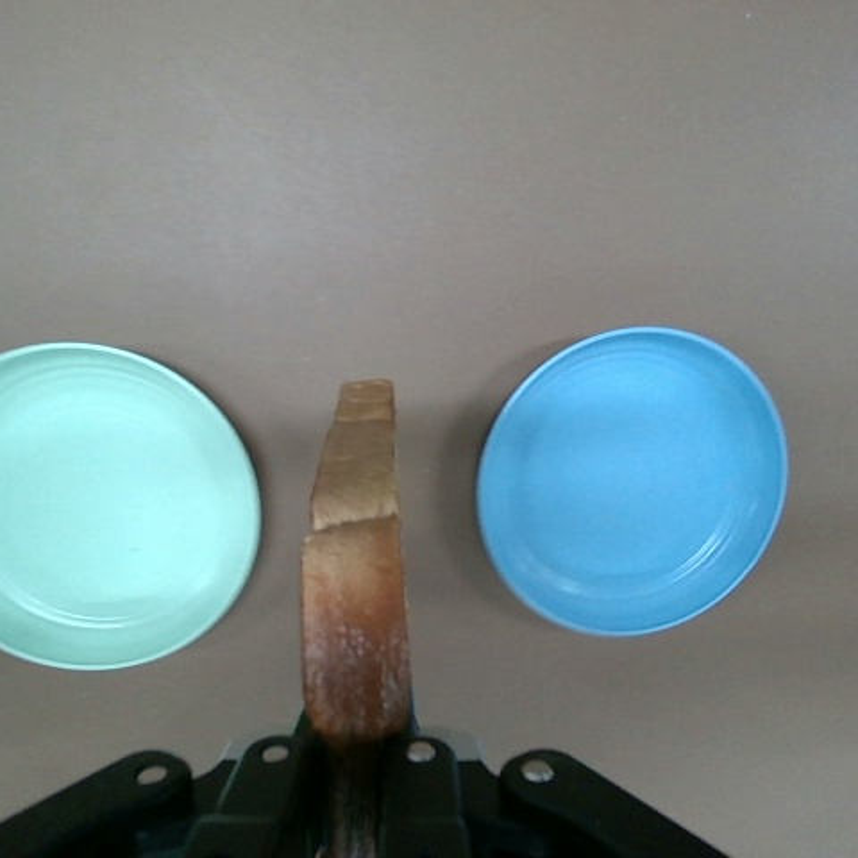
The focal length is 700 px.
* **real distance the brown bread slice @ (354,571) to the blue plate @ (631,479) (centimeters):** 36
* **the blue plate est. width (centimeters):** 20
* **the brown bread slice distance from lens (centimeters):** 12
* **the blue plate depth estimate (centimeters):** 45
